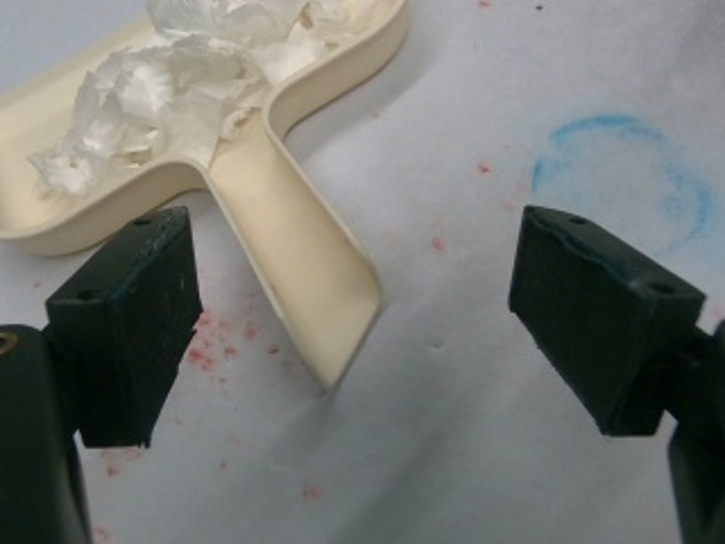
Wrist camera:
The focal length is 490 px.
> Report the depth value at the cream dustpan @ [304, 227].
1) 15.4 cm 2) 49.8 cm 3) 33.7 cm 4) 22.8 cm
1
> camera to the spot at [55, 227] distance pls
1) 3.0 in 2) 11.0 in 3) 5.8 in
3
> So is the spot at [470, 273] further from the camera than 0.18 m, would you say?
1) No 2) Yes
1
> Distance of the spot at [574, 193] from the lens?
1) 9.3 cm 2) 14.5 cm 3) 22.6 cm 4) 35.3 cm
2
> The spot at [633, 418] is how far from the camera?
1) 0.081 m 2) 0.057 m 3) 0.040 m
1
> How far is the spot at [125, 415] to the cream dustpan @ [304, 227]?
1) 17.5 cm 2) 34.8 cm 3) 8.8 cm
3
